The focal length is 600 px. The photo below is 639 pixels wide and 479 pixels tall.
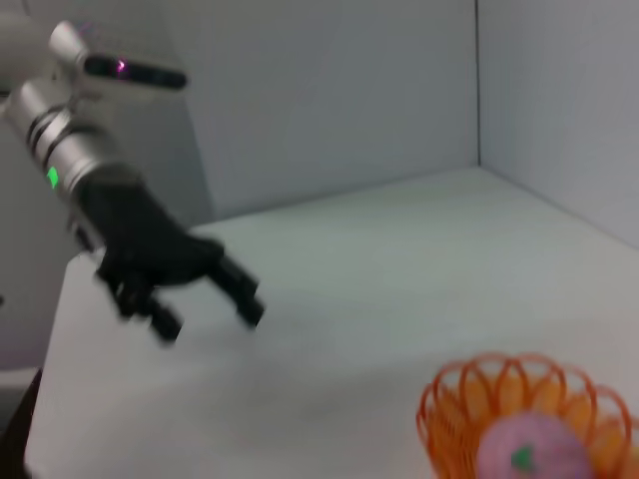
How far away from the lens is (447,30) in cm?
79.3

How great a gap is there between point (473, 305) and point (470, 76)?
0.40 metres

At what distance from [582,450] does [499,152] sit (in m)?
0.54

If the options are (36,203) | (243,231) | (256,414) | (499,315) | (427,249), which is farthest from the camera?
(36,203)

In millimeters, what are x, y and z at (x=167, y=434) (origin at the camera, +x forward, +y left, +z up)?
(462, 121, -147)

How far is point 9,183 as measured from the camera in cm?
88.1

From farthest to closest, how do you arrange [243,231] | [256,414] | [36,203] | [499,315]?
[36,203] → [243,231] → [499,315] → [256,414]

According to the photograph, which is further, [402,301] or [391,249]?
[391,249]

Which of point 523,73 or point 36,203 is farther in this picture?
point 36,203

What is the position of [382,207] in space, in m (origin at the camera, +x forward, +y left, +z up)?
(0.797, -0.075, 0.045)

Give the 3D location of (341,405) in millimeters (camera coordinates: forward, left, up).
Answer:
(463, -12, -126)

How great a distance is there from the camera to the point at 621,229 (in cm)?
62.3

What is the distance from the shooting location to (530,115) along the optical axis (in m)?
0.73

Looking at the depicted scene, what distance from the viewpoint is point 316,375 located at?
49.9 cm

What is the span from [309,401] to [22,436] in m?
0.54

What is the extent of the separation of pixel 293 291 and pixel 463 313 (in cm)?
17.9

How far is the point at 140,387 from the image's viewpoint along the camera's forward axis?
0.52 meters

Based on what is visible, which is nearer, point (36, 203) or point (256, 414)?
point (256, 414)

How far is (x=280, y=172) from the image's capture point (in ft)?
2.71

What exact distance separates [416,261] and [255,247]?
20.5 cm

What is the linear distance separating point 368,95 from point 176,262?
497 millimetres

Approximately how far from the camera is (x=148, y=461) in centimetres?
44.0

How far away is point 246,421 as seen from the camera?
462 millimetres
